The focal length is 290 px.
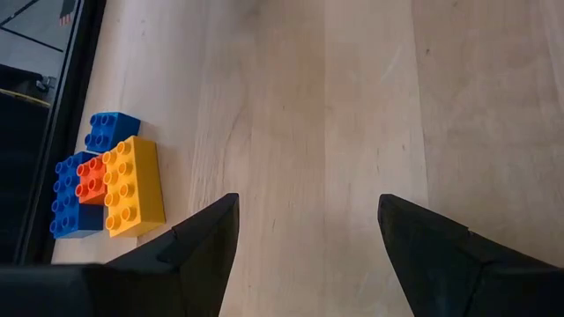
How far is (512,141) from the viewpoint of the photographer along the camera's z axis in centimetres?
11.0

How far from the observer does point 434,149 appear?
0.403 feet

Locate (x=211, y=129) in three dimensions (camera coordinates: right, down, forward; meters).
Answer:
(-0.048, -0.021, 0.189)

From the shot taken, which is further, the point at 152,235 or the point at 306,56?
the point at 152,235

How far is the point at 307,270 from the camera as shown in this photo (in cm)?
13.8

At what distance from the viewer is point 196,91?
20.5 cm

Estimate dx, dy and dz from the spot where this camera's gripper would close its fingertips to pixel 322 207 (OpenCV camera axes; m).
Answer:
(0.009, 0.004, 0.032)

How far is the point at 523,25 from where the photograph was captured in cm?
11.7

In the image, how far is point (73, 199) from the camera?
0.705 ft

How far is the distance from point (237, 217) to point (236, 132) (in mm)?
87

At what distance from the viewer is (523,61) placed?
114mm

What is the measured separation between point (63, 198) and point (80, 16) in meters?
0.193

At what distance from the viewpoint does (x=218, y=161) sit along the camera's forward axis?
181 millimetres

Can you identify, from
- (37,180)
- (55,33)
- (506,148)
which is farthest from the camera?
(55,33)

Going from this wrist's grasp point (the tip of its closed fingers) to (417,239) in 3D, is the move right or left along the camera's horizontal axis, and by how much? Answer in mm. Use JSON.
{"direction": "right", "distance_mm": 27}

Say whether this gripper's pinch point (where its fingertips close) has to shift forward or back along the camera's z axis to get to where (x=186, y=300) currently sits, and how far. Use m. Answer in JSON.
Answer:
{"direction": "back", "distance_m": 0.047}

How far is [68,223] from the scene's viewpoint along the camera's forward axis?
20.7 centimetres

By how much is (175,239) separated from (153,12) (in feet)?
0.850

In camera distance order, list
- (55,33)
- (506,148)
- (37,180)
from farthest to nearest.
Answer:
(55,33)
(37,180)
(506,148)

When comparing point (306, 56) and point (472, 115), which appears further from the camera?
point (306, 56)

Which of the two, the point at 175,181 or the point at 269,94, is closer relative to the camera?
the point at 269,94

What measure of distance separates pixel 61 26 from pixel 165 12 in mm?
3111

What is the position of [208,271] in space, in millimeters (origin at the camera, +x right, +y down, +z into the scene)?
(-20, 29, 75)

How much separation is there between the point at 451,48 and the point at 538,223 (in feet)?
0.262

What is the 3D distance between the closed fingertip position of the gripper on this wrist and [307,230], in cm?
3.6

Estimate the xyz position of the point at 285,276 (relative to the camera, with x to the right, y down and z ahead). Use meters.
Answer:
(0.001, 0.058, 0.143)
